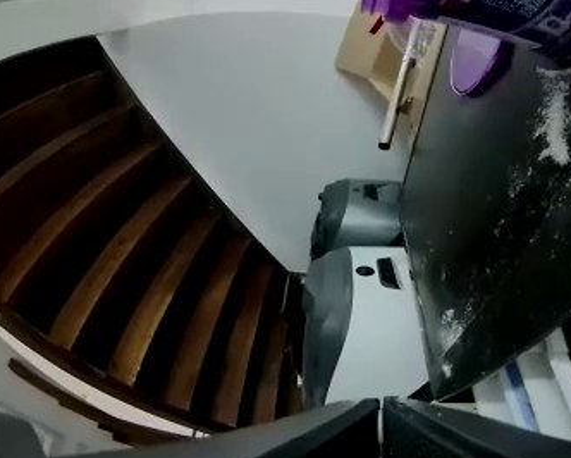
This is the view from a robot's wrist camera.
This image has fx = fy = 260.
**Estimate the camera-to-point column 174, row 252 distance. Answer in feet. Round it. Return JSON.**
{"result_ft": 5}

